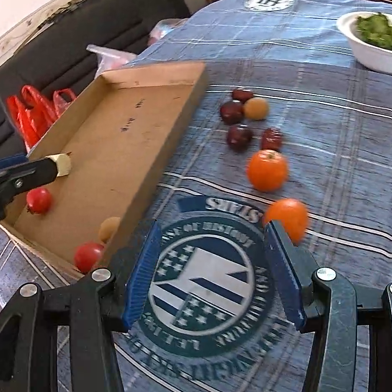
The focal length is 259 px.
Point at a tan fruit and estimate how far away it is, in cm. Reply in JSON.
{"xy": [255, 108], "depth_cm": 27.2}
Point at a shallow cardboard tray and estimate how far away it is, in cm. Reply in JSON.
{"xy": [120, 138], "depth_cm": 31.9}
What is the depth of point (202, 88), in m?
0.330
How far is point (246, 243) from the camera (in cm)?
19.5
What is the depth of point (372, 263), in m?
0.152
